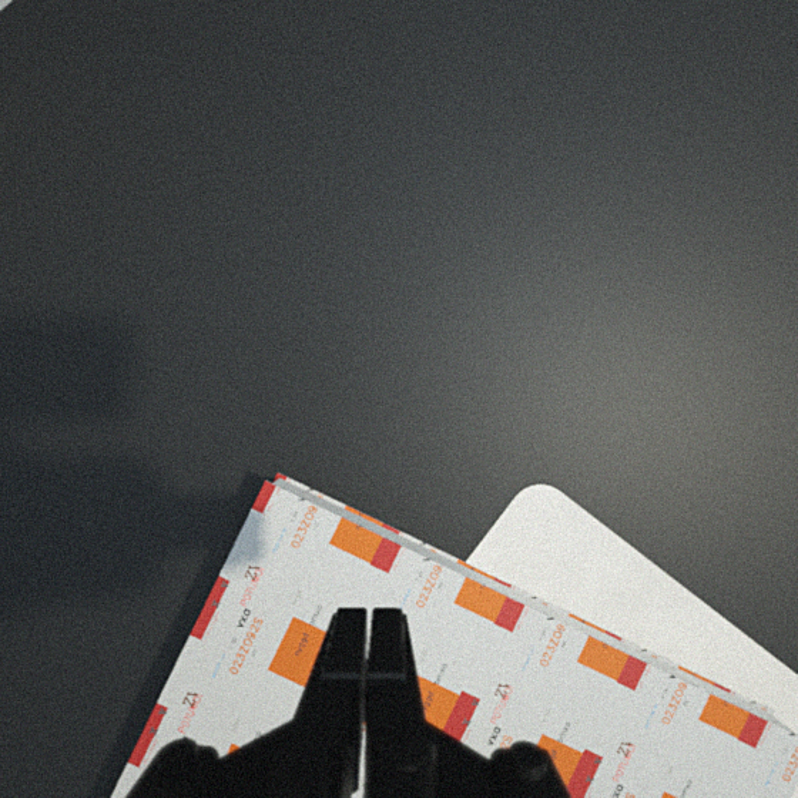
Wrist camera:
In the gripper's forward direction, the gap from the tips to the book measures 3.2 in.
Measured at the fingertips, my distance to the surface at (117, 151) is 8.6 in.
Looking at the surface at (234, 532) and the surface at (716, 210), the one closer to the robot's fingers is the surface at (234, 532).
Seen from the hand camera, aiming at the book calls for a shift down.
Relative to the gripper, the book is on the right.
